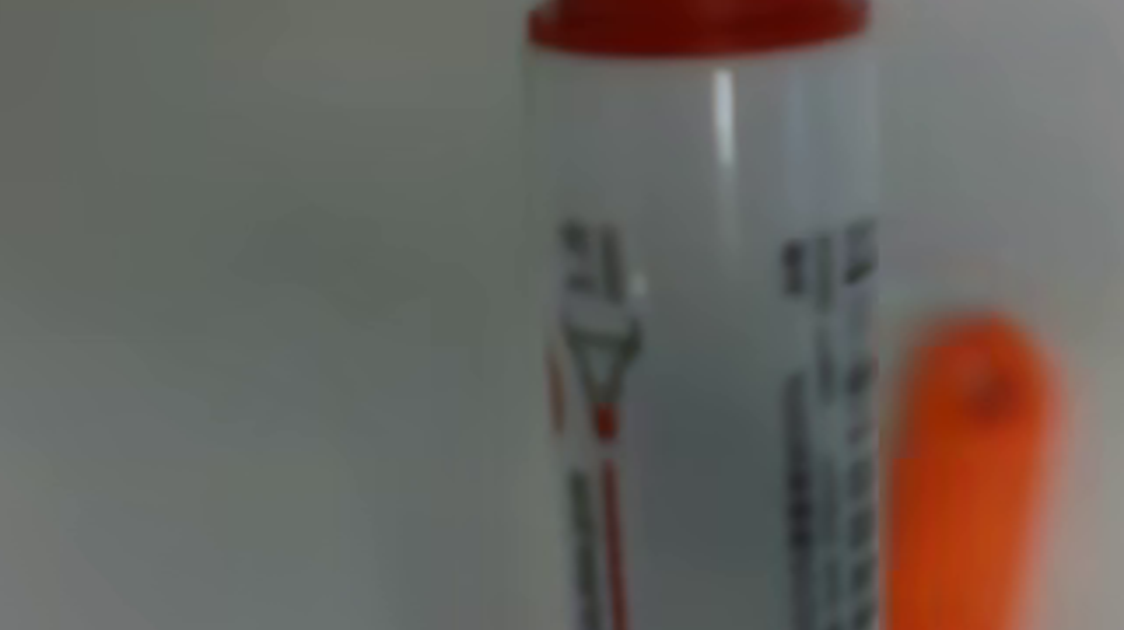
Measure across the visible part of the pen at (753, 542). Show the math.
True size ≈ 1.5 cm
Opposite edges: (567, 544), (879, 541)
Size in the image = sqrt((879 - 567)^2 + (544 - 541)^2) = 312 px
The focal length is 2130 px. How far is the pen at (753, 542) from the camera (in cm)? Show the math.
Distance from the camera = focal length * true size / size in the image = 2130 * 1.5 / 312 = 10.2 cm
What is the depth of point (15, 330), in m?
0.219
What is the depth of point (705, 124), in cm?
9.1
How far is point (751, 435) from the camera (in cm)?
9.5
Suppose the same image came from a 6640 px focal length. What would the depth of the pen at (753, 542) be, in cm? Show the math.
Distance from the camera = focal length * true size / size in the image = 6640 * 1.5 / 312 = 31.9 cm
